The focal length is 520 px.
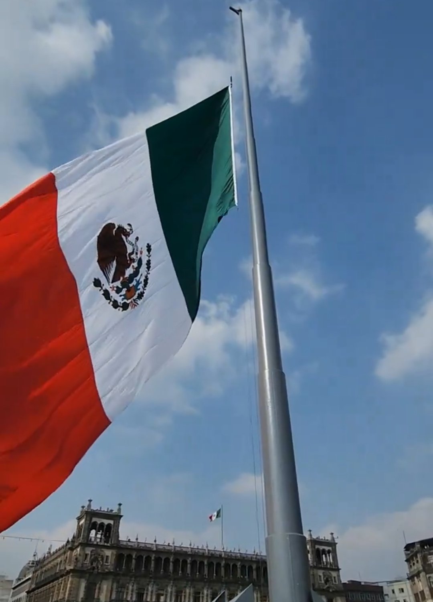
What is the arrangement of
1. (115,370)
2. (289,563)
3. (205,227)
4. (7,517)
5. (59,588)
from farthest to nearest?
(59,588)
(205,227)
(115,370)
(7,517)
(289,563)

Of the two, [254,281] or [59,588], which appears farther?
[59,588]

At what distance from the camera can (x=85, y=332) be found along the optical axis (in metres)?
6.81

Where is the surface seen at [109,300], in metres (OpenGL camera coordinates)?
(-1.47, 0.01, -7.13)

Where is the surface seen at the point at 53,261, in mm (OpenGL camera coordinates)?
(-2154, 524, -6871)

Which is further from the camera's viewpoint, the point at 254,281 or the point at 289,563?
the point at 254,281

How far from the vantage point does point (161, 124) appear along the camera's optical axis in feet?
28.1

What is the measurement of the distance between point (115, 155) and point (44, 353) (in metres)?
3.39

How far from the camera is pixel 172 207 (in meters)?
8.28

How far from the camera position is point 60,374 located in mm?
6414

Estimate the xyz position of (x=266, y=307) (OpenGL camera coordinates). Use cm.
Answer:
(53, -7, -556)

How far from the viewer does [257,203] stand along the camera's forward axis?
6.51 m

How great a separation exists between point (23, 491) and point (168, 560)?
7559cm

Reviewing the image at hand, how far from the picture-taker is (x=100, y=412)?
659cm

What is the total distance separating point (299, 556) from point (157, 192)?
5771 mm

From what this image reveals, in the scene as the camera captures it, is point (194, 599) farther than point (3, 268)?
Yes

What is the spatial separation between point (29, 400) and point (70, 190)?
309 cm

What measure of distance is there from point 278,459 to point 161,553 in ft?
252

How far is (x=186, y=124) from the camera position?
347 inches

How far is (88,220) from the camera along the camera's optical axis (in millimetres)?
7371

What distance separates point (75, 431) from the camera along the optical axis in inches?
251

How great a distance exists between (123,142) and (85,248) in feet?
6.80

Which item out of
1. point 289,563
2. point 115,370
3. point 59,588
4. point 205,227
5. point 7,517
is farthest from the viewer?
point 59,588
